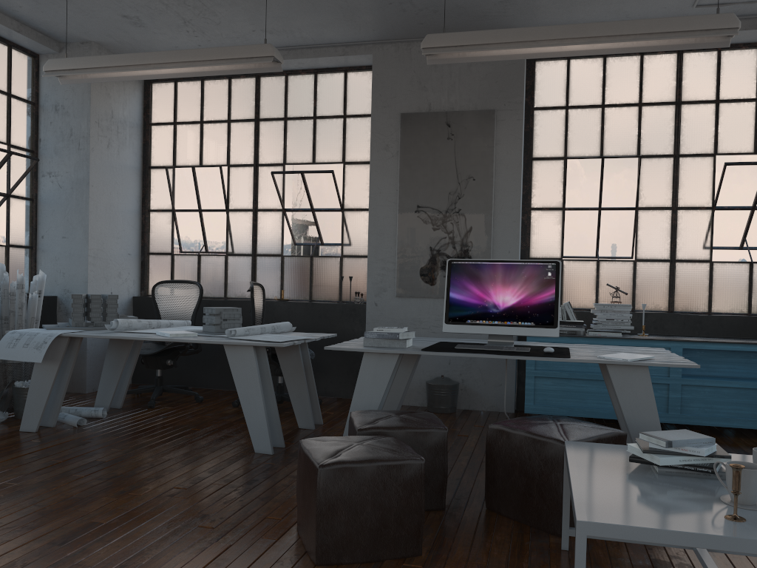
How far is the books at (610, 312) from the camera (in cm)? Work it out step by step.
Edges: (590, 311), (631, 314)
Real size ≈ 34.2 cm
Apparent size = √((631 − 590)² + (314 − 311)²) = 41 px
Focal length ≈ 660 px
Depth = focal length × real size ÷ apparent size = 660 × 34.2 ÷ 41 = 550.5 cm
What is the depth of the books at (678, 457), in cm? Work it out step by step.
Edges: (628, 451), (731, 455)
Real size ≈ 36.1 cm
Apparent size = √((731 − 628)² + (455 − 451)²) = 103 px
Depth = focal length × real size ÷ apparent size = 660 × 36.1 ÷ 103 = 231.3 cm
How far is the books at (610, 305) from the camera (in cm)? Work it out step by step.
Edges: (593, 305), (631, 306)
Real size ≈ 31.6 cm
Apparent size = √((631 − 593)² + (306 − 305)²) = 38 px
Depth = focal length × real size ÷ apparent size = 660 × 31.6 ÷ 38 = 548.8 cm
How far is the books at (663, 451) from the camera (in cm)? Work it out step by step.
Edges: (636, 445), (729, 458)
Real size ≈ 33.3 cm
Apparent size = √((729 − 636)² + (458 − 445)²) = 94 px
Depth = focal length × real size ÷ apparent size = 660 × 33.3 ÷ 94 = 233.8 cm
